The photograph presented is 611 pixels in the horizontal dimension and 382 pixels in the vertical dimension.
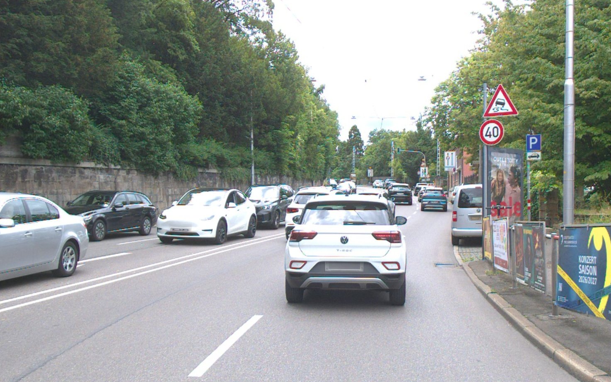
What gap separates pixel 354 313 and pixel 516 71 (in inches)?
580

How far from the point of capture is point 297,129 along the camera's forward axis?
56.7 meters

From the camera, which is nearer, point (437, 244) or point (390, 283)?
point (390, 283)

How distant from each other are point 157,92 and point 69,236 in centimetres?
1865

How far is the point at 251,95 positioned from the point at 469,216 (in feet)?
85.2

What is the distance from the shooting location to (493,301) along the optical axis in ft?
33.0

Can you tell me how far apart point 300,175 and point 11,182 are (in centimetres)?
4062

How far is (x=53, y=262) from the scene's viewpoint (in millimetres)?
11844

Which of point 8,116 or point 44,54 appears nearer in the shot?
point 8,116

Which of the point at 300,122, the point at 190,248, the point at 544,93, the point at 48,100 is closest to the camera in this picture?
the point at 190,248

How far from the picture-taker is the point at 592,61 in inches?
722

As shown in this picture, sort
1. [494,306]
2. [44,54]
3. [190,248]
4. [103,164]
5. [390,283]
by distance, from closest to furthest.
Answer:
1. [390,283]
2. [494,306]
3. [190,248]
4. [44,54]
5. [103,164]

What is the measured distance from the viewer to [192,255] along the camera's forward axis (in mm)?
16703

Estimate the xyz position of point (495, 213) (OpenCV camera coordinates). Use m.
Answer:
(3.91, 0.44, 13.61)

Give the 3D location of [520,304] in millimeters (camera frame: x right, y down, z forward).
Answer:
(2998, 1512, 9214)

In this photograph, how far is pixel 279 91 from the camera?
156 ft

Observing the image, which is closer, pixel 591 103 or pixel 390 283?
pixel 390 283

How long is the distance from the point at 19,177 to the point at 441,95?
34.1 m

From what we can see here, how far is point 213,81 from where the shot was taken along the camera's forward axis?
124ft

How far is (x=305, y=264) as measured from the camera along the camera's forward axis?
28.9ft

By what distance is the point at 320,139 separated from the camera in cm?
6999

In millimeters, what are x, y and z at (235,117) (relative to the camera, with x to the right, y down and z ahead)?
(-4536, -4620, 44058)

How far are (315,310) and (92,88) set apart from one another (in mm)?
24012
